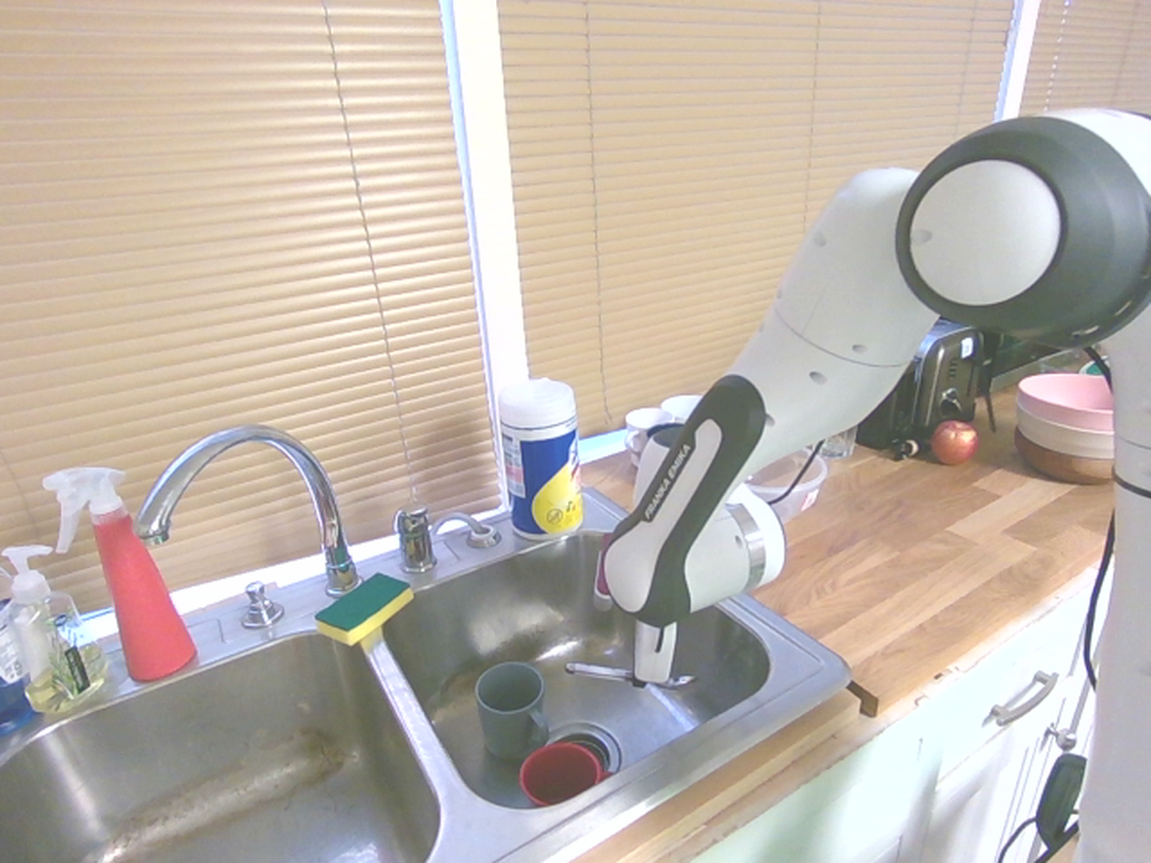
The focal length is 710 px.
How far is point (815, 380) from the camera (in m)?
0.511
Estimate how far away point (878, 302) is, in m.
0.469
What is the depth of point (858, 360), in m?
0.497
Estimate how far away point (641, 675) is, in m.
0.747
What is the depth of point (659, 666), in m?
0.740
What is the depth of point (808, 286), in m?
0.495
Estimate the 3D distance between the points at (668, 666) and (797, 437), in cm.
32.5
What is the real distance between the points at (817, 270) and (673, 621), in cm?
31.6
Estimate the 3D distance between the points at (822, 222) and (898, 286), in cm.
7.1
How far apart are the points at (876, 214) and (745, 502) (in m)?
0.307
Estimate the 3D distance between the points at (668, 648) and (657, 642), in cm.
1.9
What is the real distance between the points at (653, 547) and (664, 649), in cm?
18.1
